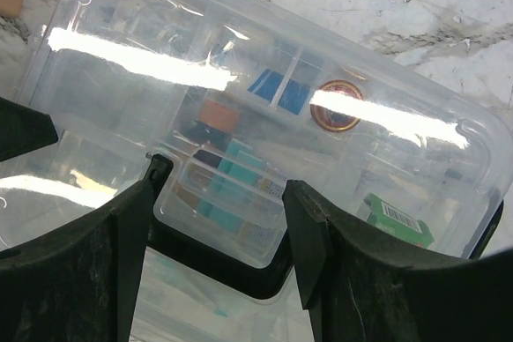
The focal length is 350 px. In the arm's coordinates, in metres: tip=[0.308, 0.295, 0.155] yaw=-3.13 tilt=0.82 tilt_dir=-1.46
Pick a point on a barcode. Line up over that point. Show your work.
Barcode: pixel (394, 213)
Going straight down, the gripper lands at: (220, 183)
Error right in the image ~ 0.079 m
Error up in the image ~ -0.014 m
Image right, in the arm's axes = (cos(yaw), sin(yaw)) = (cos(-3.13), sin(-3.13)) = (-1.000, -0.012)
Image up, in the arm's axes = (-sin(yaw), cos(yaw)) = (0.012, -1.000)
Move = error right * image right + error up * image up = 0.079 * (-1.000, -0.012) + (-0.014) * (0.012, -1.000) = (-0.079, 0.013) m
New position = tip + move = (0.308, 0.295) + (-0.079, 0.013) = (0.229, 0.308) m
Length of the move = sqrt((-0.079)**2 + 0.013**2) = 0.080 m
Lined up already (within 0.02 m)? 0.080 >= 0.02, so no
